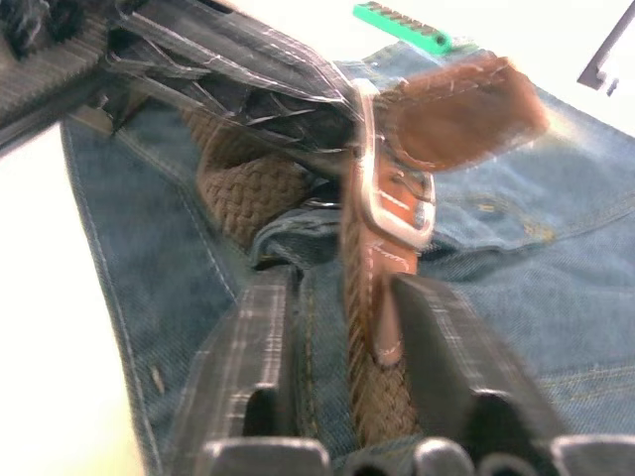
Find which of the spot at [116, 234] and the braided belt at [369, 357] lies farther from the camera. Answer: spot at [116, 234]
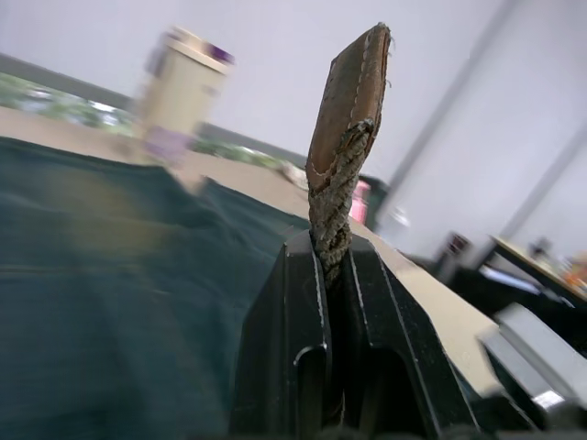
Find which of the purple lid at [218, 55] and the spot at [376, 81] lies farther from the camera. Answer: purple lid at [218, 55]
